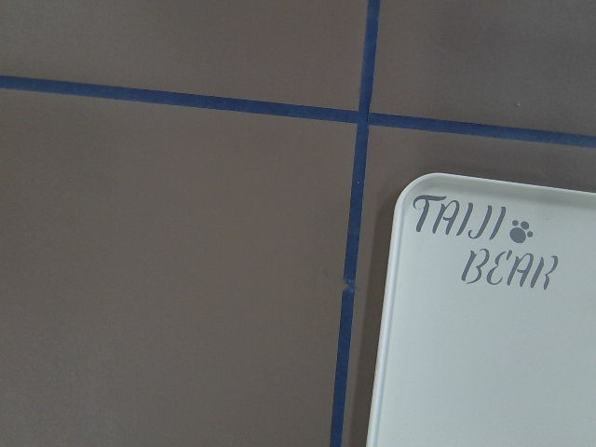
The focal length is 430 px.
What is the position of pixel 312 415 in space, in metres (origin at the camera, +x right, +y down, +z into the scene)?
(0.011, 0.155, 0.353)

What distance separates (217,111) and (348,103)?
0.105 metres

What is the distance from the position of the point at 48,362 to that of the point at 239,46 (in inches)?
11.44

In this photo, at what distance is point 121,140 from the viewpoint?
13.28 inches

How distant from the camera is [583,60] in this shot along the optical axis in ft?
1.183

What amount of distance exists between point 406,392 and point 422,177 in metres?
0.175

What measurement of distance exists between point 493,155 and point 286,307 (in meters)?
0.211

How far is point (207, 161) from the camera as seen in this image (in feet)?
1.123

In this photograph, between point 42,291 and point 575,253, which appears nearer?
point 42,291

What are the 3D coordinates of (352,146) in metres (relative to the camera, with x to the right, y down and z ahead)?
(0.044, -0.064, 0.349)

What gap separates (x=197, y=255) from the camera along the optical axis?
344 mm

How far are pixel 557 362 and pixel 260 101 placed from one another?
32.8cm

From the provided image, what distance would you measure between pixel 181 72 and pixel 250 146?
7.8 cm

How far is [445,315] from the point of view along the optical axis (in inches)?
14.00

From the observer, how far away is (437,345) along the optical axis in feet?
1.166

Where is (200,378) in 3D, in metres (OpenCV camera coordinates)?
(-0.078, 0.122, 0.347)

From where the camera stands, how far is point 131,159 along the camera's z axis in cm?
33.8

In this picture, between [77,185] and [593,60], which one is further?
[593,60]

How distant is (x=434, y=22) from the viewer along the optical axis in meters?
0.351

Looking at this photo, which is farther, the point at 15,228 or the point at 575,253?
the point at 575,253

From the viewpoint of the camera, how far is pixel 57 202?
0.336m
